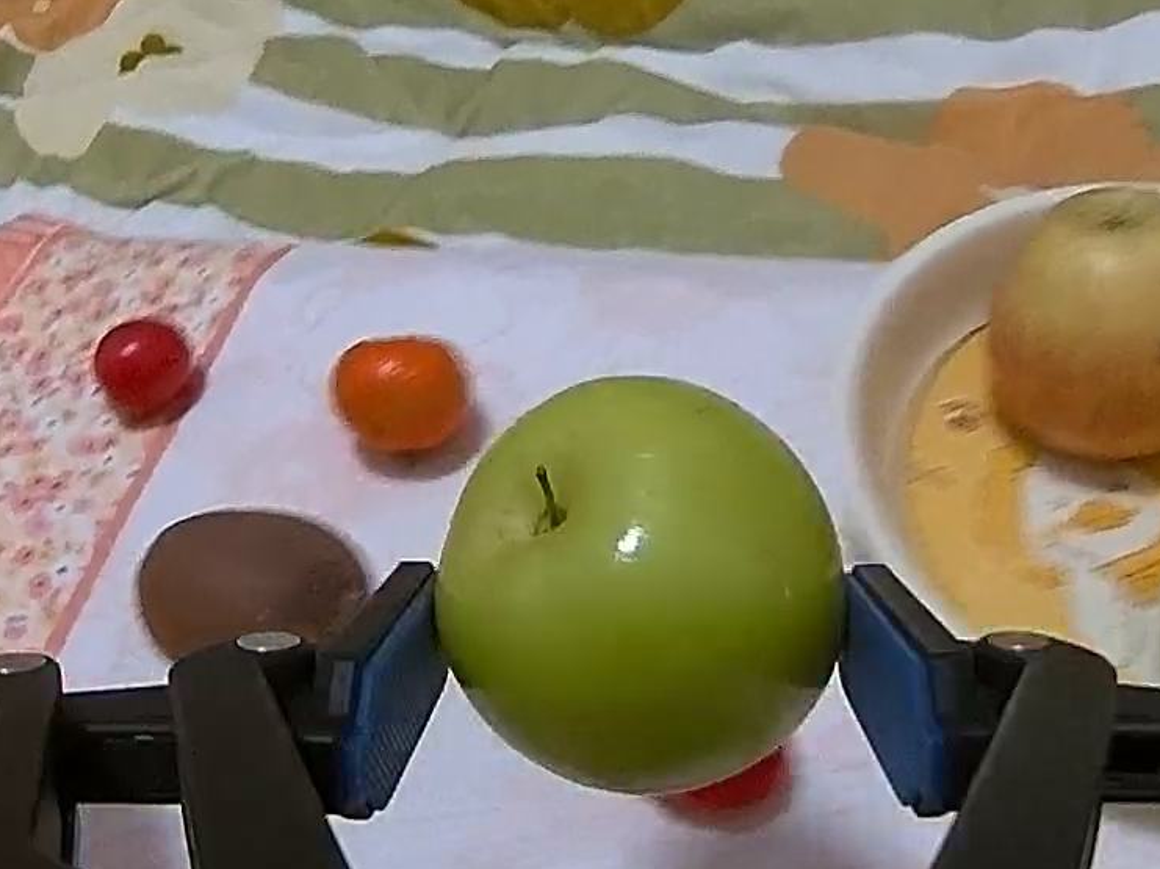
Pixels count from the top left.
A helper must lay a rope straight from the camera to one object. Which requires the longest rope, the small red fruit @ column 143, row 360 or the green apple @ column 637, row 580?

the small red fruit

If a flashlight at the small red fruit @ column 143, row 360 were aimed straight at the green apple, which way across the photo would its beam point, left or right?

right

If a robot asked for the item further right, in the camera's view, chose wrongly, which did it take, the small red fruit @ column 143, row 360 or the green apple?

the small red fruit

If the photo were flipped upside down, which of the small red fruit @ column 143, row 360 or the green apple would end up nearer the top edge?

the green apple

